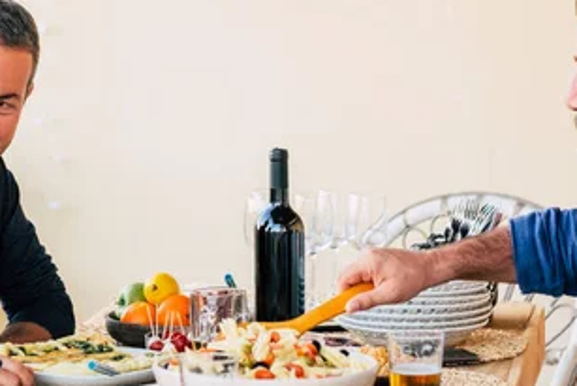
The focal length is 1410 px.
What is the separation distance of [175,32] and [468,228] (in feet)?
6.47

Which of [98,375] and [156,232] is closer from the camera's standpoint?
[98,375]

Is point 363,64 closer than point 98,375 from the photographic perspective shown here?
No

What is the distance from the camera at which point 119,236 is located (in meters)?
4.39

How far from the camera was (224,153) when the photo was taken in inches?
170

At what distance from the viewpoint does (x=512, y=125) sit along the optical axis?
13.5 feet

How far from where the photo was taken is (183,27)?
14.1 feet

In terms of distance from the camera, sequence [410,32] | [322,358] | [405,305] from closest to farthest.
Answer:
[322,358]
[405,305]
[410,32]

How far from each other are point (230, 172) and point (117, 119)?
388 mm

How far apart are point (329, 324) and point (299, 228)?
249 millimetres

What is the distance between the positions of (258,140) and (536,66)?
0.85 meters

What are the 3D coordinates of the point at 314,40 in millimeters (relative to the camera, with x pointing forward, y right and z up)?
(4229, 79, 456)

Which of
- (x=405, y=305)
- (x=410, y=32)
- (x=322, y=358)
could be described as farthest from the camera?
(x=410, y=32)

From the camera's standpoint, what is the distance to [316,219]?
265 cm

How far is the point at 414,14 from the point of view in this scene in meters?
4.16

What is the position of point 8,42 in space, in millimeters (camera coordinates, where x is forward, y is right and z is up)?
(2486, -498, 267)

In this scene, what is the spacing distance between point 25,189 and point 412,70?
125 centimetres

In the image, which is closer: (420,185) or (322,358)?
(322,358)

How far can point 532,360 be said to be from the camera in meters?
2.49

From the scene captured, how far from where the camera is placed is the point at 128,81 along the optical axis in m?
4.33

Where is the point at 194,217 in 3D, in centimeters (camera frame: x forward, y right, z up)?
(435, -29, -8)

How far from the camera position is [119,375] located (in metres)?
2.03

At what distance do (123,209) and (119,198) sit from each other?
0.12ft
